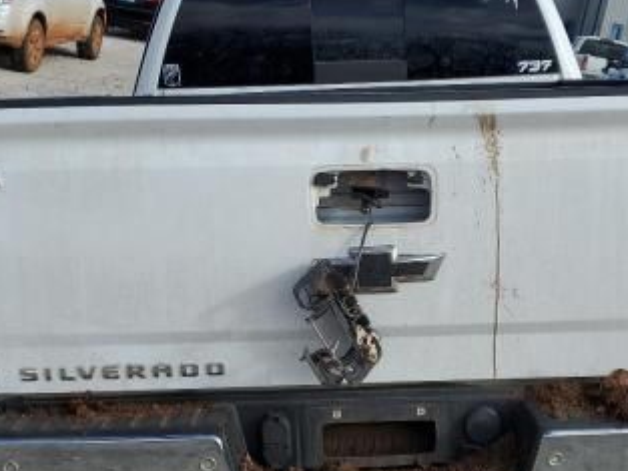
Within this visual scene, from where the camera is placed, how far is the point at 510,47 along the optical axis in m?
4.26

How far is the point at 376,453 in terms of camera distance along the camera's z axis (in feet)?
9.23

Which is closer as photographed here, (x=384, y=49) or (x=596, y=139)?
(x=596, y=139)

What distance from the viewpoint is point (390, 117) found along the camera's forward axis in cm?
254

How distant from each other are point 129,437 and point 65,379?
269mm

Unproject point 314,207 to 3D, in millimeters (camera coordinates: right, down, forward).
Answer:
(2, -76, 2568)

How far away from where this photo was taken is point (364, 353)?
2.56 meters

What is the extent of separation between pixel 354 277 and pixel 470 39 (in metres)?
2.07

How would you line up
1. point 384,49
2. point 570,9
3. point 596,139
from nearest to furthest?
1. point 596,139
2. point 384,49
3. point 570,9

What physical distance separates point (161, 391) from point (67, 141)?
0.74 meters

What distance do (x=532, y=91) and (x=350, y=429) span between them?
1.11m

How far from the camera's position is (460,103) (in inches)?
99.6

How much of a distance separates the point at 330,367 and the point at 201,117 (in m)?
0.76

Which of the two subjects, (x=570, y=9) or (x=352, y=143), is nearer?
(x=352, y=143)

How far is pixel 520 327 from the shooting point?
105 inches

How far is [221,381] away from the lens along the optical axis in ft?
8.88

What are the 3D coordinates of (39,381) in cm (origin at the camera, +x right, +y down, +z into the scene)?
(-76, 41, 270)

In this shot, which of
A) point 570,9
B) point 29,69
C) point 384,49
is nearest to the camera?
point 384,49

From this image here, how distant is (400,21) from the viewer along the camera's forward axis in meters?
4.24

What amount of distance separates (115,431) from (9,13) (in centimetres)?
1227

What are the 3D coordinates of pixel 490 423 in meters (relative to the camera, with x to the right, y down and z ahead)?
(0.51, 0.55, 2.73)

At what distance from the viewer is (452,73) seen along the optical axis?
418 centimetres
